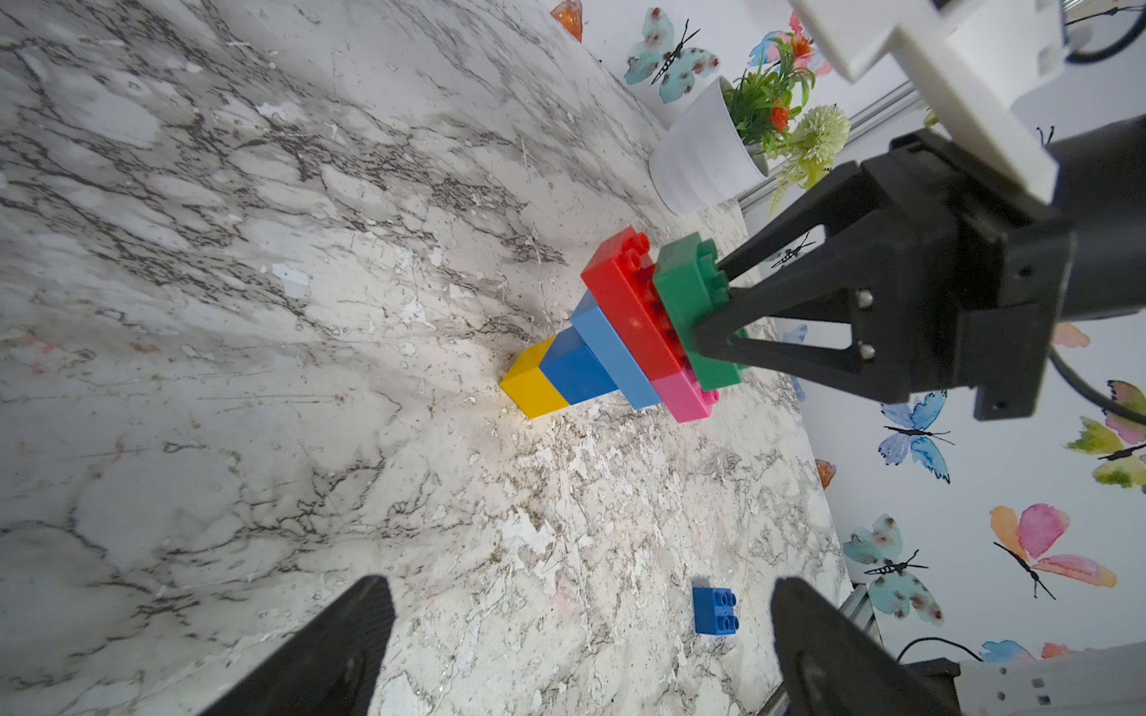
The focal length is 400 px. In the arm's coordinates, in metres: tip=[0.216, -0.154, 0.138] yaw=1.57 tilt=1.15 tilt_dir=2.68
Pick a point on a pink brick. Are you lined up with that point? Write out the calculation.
Pink brick: pixel (690, 404)
Where the gripper would land if lowered straight down: (370, 593)
Offset right in the image: about 0.091 m
Offset up in the image: about 0.076 m
Image right, in the arm's axes = (cos(yaw), sin(yaw)) = (cos(1.57), sin(1.57)) = (0.001, 1.000)
Image up, in the arm's axes = (-sin(yaw), cos(yaw)) = (-1.000, 0.001)
Move = offset right * image right + offset up * image up = 0.091 * (0.001, 1.000) + 0.076 * (-1.000, 0.001) = (-0.076, 0.091) m
Goal = tip + move = (0.216, -0.154) + (-0.076, 0.091) = (0.140, -0.063) m
Length of the move = sqrt((-0.076)^2 + 0.091^2) = 0.119 m
Lined up (within 0.02 m)? 0.119 >= 0.02, so no
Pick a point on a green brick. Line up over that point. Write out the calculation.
Green brick: pixel (690, 281)
Where the gripper would land if lowered straight down: (370, 593)
Offset right in the image: about 0.044 m
Offset up in the image: about 0.101 m
Image right, in the arm's axes = (cos(yaw), sin(yaw)) = (cos(1.57), sin(1.57)) = (0.001, 1.000)
Image up, in the arm's axes = (-sin(yaw), cos(yaw)) = (-1.000, 0.001)
Move = offset right * image right + offset up * image up = 0.044 * (0.001, 1.000) + 0.101 * (-1.000, 0.001) = (-0.101, 0.044) m
Goal = tip + move = (0.216, -0.154) + (-0.101, 0.044) = (0.115, -0.110) m
Length of the move = sqrt((-0.101)^2 + 0.044^2) = 0.110 m
Lined up to begin with (within 0.02 m)? 0.110 >= 0.02, so no
